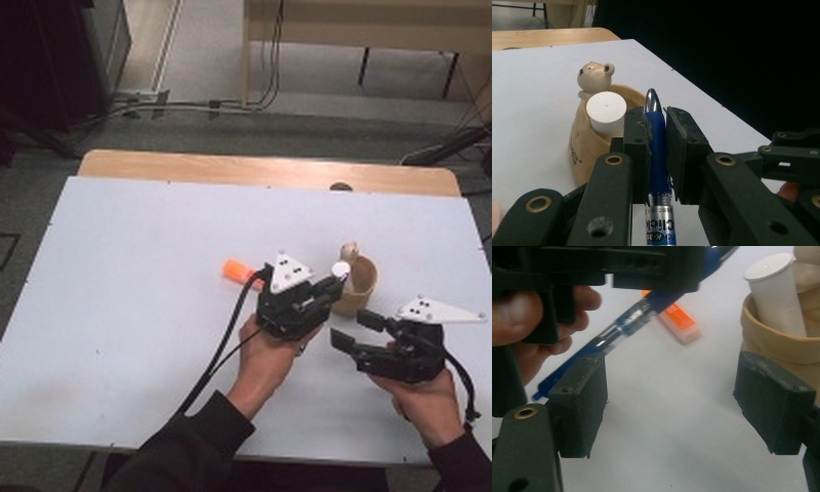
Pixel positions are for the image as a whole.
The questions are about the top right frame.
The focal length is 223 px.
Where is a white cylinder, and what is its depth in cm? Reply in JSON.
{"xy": [605, 110], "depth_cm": 14.9}
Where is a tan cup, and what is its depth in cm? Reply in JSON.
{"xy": [582, 149], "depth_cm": 17.3}
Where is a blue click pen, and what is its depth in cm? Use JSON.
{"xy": [656, 149], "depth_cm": 9.0}
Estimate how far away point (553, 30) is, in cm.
47.0
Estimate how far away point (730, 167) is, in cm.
6.7
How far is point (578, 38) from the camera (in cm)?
47.2
